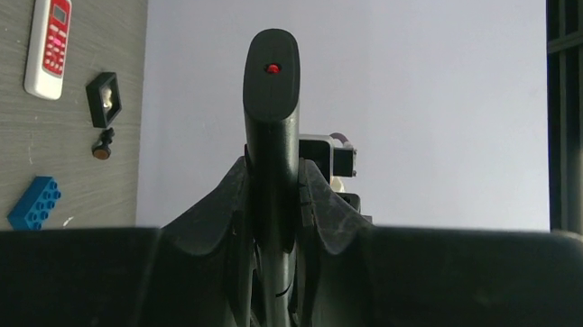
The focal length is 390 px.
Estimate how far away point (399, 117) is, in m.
0.877
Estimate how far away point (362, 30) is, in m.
0.889
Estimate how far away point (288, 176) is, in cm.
10.5
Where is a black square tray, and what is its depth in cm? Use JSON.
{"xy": [94, 89], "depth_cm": 58.5}
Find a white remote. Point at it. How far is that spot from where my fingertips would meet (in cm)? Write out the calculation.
Where the fingertips would meet: pixel (271, 163), depth ≈ 14.9 cm
White remote: pixel (49, 39), depth ≈ 45.3 cm
Forward = object depth - fingertip depth = 45.3 - 14.9 = 30.4 cm
Right of the fingertips ≈ -26.7 cm
Down from the fingertips ≈ -10.8 cm
Straight-line distance = sqrt(forward^2 + right^2 + down^2) = sqrt(30.4^2 + (-26.7)^2 + (-10.8)^2) = 41.9 cm
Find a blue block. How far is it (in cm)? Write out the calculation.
Pixel: (34, 204)
Edges: (22, 195), (49, 214)
Span in pixels = sqrt((49 - 22)^2 + (214 - 195)^2) = 33 px
Real span ≈ 3.5 cm
Depth = focal length * real span / span in pixels = 390 * 3.5 / 33 = 41.4 cm
